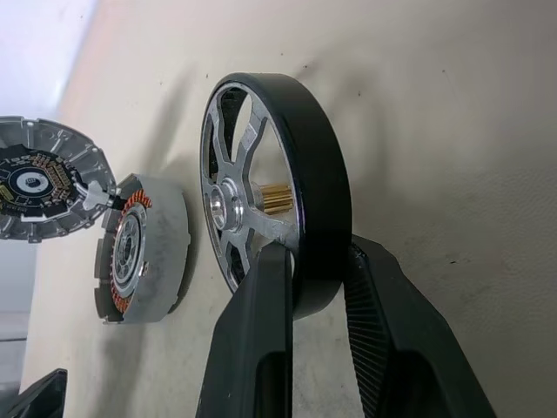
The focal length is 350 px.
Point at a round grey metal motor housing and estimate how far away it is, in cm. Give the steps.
Location: (142, 250)
Opposite edges: (128, 322), (156, 179)
Apparent span = √((156 − 128)² + (322 − 179)²) = 146 px
True span ≈ 8.2 cm
Depth = focal length × true span / apparent span = 350 × 8.2 / 146 = 19.7 cm
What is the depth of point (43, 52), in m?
0.609
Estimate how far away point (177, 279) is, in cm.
19.0
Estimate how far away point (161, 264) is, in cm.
18.2
